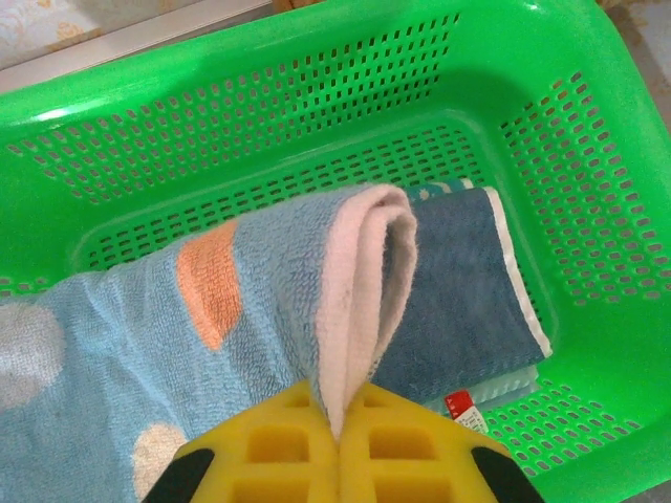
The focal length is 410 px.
Query: Work out how far pixel column 481, row 443 is from the camera's viewpoint. In inches, please.
Result: approx. 2.5 inches
Query: Which is nearer to us in this shot, pixel column 36, row 141 or pixel column 165, row 169?
Result: pixel column 36, row 141
Query: Is pixel column 493, row 388 more distant from the camera than 5.9 inches?
Result: yes
Query: In this picture, how far from the camera is pixel column 632, row 223? In inches, please.
Result: approx. 8.5 inches
Query: Tell me the distance between pixel column 296, row 388 and pixel column 493, row 388. In inches, please.
Result: approx. 7.7 inches
Query: Tell me how far into the scene pixel column 138, row 100 sits, measured from the camera. In inches, please.
Result: approx. 7.7 inches
